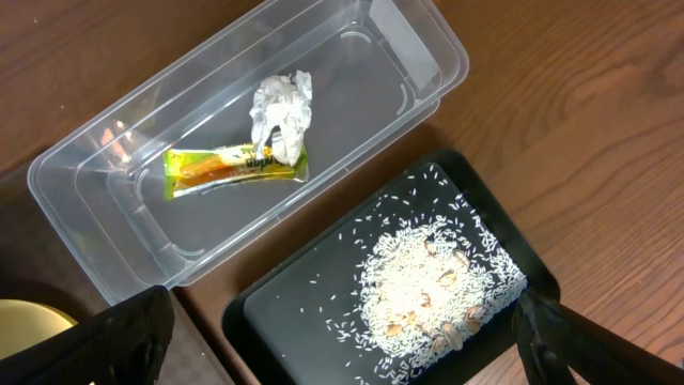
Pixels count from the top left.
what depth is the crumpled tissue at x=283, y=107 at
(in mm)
Maybe 314 millimetres.

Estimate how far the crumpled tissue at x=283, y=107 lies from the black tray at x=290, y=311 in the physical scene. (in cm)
That's roughly 19.9 centimetres.

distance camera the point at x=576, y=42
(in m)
I'd estimate 0.365 metres.

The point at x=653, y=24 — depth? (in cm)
Maybe 36.8 centimetres.

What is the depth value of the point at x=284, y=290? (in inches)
Its depth is about 13.7 inches.

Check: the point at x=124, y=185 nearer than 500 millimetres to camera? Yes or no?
yes

